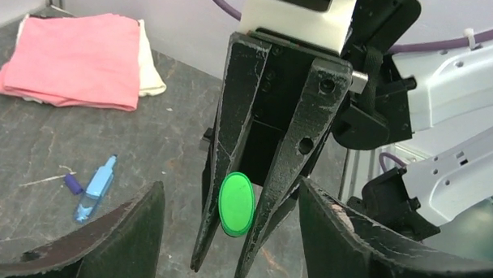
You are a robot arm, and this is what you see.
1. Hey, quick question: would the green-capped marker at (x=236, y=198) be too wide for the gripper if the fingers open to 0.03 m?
no
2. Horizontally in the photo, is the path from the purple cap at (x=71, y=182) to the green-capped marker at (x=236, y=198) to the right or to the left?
right
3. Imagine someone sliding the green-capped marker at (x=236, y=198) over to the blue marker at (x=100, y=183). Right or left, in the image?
left
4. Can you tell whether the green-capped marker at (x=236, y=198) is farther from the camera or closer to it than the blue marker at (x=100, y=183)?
closer
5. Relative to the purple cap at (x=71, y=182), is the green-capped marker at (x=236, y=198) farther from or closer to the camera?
closer
